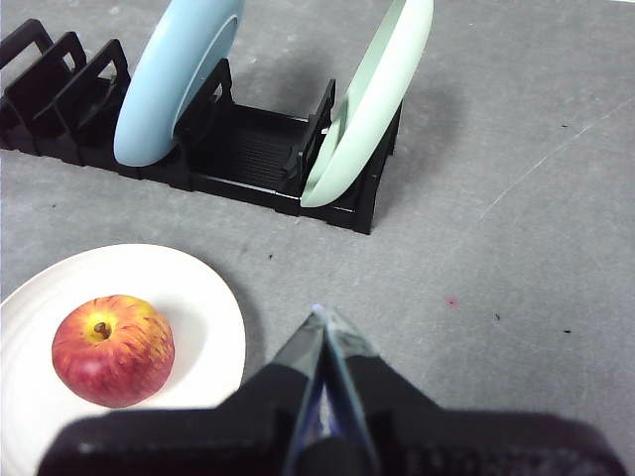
Point 118,55 is at a depth of 18in.
The camera depth at point 572,245 is 16in.
Of point 301,86 and point 535,223, the one in front from the camera's view is point 535,223.
The real-world distance between point 537,161 and point 572,245 is approximately 4in.
The estimated depth of point 393,402 from the camera is 3in.
Between point 537,161 and point 418,423, the one closer to the camera is point 418,423.
Straight-line distance, point 535,223 to point 301,86: 12in.
The distance separating point 393,402 and point 418,423 is roughly 1in.
